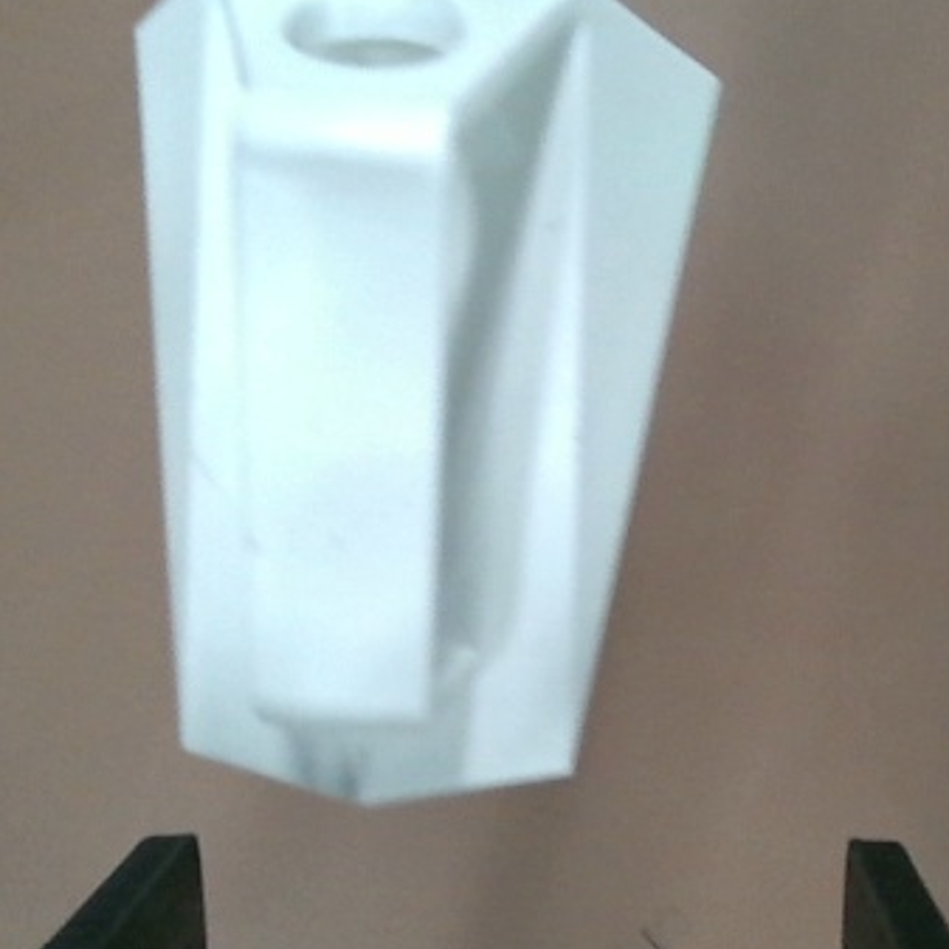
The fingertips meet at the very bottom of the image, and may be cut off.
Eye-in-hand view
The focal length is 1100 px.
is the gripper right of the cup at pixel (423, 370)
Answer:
yep
